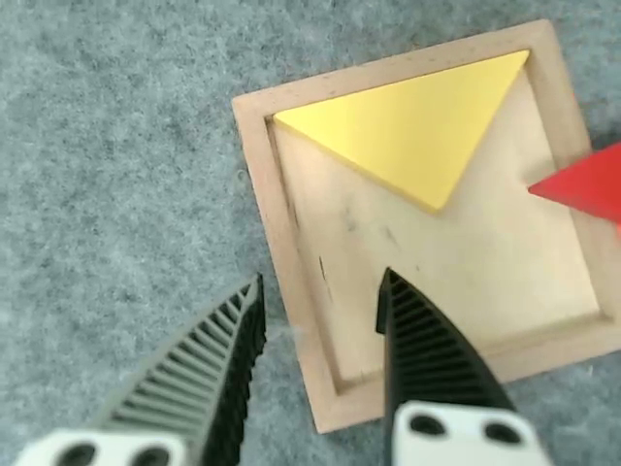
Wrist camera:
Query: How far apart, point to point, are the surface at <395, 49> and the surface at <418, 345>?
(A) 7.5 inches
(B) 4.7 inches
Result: B
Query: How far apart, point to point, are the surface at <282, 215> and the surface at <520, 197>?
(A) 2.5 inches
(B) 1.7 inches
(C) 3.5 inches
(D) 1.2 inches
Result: C
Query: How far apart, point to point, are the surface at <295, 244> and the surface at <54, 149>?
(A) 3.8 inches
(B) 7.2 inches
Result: A
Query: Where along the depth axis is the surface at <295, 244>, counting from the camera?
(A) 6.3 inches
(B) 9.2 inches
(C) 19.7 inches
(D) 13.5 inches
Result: A
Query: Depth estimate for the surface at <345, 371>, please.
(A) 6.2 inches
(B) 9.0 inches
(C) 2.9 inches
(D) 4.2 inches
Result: A
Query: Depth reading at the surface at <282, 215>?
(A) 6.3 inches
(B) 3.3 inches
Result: A
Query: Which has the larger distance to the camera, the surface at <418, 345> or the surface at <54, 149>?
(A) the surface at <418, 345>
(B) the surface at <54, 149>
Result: B
